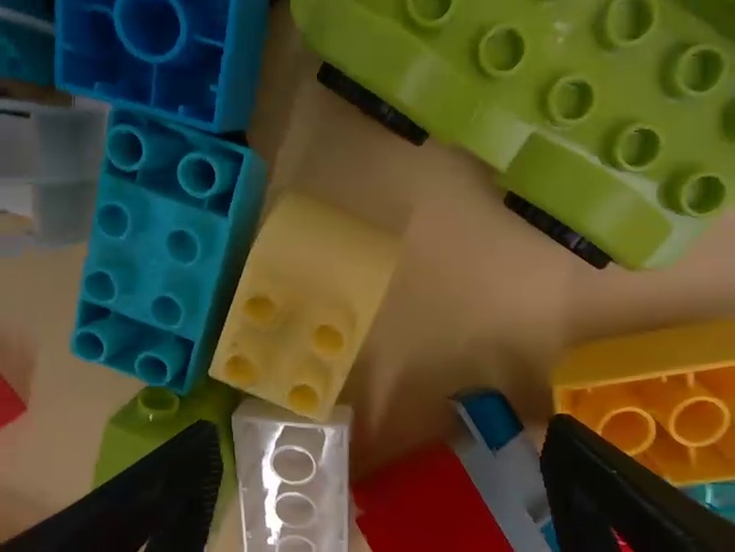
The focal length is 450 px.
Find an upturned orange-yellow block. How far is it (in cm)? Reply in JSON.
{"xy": [655, 403], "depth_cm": 11.0}
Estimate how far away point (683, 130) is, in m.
0.090
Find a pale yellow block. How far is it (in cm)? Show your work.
Position in the image: (311, 289)
Edge pixels: (262, 398), (343, 214)
Size in pixels = √((343 - 262)² + (398 - 214)²) = 201 px
Physical size ≈ 5.0 cm
Depth = focal length × physical size / size in pixels = 450 × 5.0 / 201 = 11.2 cm
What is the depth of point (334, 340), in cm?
10.8
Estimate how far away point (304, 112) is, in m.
0.113
